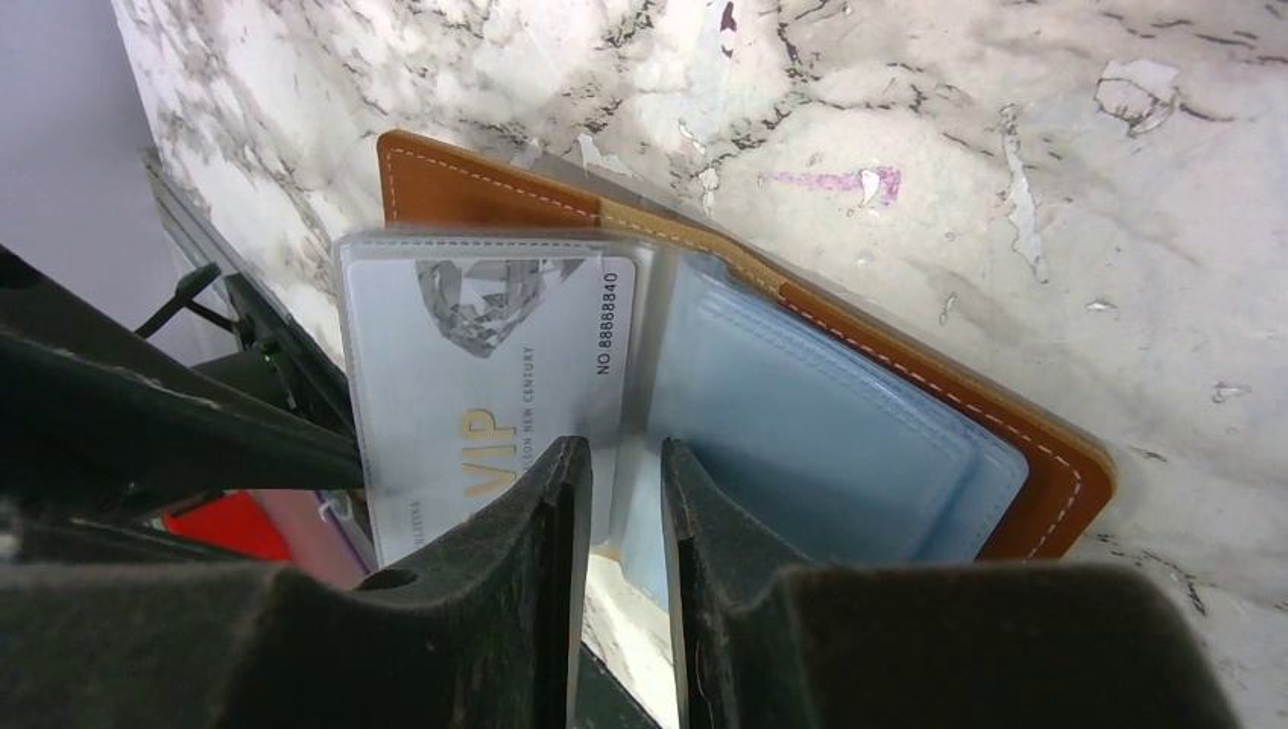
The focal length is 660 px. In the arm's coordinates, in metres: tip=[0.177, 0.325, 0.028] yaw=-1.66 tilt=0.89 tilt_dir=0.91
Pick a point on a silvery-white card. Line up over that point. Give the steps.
Silvery-white card: pixel (489, 337)
Going straight down, the gripper lands at: (640, 443)
Gap right in the picture ~ -0.014 m
Gap up in the picture ~ 0.031 m
Picture right, in the arm's axes = (cos(yaw), sin(yaw)) = (cos(-1.66), sin(-1.66)) = (-0.089, -0.996)
Picture up, in the arm's axes = (-sin(yaw), cos(yaw)) = (0.996, -0.089)
Move = gap right * picture right + gap up * picture up = -0.014 * (-0.089, -0.996) + 0.031 * (0.996, -0.089) = (0.032, 0.011) m
Target = tip + move = (0.177, 0.325) + (0.032, 0.011) = (0.209, 0.336) m
Length of the move = sqrt(0.032**2 + 0.011**2) = 0.034 m
Lined up before moving (within 0.02 m)? 0.034 >= 0.02, so no
